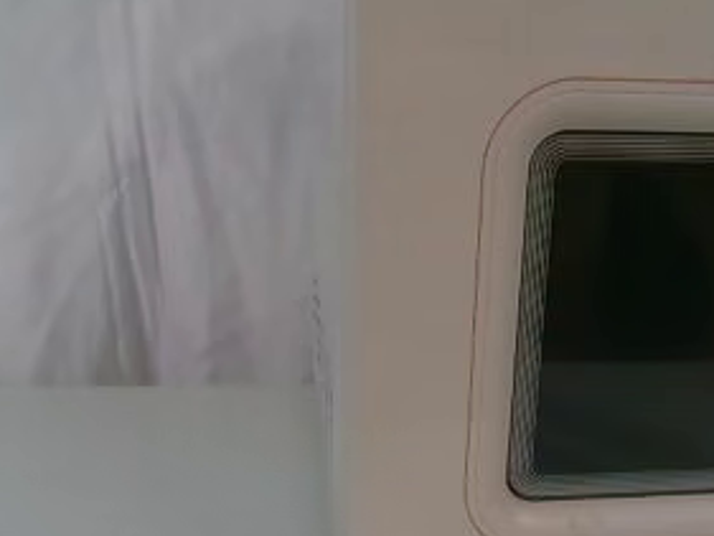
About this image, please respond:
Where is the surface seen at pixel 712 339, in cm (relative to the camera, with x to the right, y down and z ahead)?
(12.2, 2.4, 33.7)

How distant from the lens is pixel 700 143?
31.3cm

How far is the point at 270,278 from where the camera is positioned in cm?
68.3

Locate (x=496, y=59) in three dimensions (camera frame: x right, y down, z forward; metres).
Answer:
(0.041, -0.059, 0.296)

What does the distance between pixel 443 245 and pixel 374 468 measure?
0.263 ft

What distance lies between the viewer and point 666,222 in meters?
0.322

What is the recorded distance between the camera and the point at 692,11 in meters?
0.297

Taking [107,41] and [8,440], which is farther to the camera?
[107,41]

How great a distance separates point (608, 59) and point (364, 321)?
0.107m

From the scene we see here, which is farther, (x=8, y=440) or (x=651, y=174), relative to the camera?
(x=8, y=440)

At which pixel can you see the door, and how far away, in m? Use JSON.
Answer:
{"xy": [425, 356], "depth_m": 0.323}

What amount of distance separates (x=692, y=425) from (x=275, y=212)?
14.86 inches

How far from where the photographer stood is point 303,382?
70.3cm

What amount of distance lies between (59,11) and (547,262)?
424 millimetres

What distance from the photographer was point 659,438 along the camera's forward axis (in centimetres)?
34.7

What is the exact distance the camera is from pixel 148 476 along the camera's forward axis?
516 millimetres

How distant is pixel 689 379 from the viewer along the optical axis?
0.341 m

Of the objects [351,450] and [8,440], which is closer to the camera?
[351,450]
